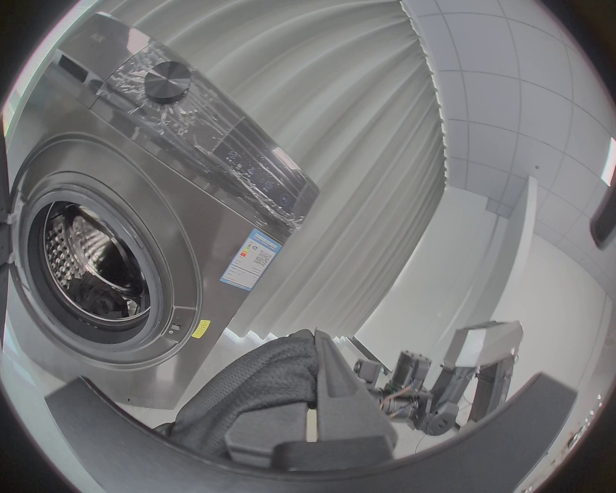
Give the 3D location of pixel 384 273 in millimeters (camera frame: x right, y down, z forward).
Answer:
(860, 307, 1747)

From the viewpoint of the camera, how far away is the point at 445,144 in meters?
1.60

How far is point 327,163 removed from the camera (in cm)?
75.6

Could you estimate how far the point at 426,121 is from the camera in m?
1.14

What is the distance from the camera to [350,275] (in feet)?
4.34

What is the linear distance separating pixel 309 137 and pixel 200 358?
86.9 centimetres

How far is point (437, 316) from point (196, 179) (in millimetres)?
2614

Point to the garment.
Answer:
(257, 386)

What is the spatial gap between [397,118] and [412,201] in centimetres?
83.5

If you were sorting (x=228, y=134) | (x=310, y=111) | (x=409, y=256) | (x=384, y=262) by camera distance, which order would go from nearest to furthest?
(x=228, y=134) → (x=310, y=111) → (x=384, y=262) → (x=409, y=256)

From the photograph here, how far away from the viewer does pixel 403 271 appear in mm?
2167

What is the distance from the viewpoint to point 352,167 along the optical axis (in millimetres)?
884

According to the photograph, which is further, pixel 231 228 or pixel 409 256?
pixel 409 256

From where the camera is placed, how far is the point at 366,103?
0.75m

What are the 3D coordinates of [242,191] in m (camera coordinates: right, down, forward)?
(-0.093, -0.077, 0.222)

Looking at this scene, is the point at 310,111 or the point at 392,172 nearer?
the point at 310,111

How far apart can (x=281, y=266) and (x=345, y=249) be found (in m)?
0.47

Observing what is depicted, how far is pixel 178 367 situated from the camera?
0.896 ft
